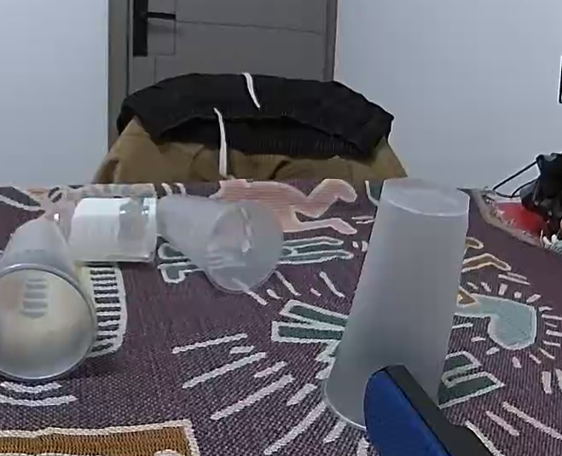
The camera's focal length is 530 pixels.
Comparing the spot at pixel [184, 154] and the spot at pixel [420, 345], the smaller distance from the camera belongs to the spot at pixel [420, 345].
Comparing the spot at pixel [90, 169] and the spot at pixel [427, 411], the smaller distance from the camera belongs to the spot at pixel [427, 411].
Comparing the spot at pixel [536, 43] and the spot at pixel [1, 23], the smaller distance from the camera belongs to the spot at pixel [536, 43].
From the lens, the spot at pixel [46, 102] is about 166.2 cm away.
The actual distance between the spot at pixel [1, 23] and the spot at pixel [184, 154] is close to 113.9 cm.
